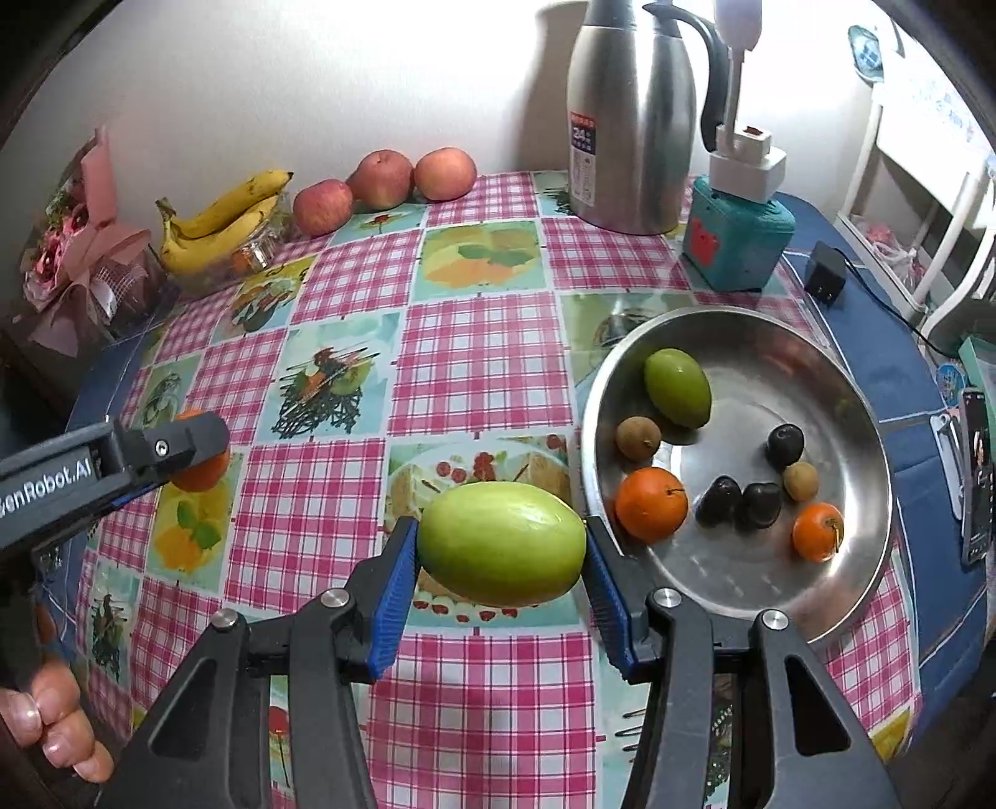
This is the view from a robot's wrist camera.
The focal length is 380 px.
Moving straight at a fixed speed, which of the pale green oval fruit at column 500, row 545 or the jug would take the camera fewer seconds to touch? the pale green oval fruit
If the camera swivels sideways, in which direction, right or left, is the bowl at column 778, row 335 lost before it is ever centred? left
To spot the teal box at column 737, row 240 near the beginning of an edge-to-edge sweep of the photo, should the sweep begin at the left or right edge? right
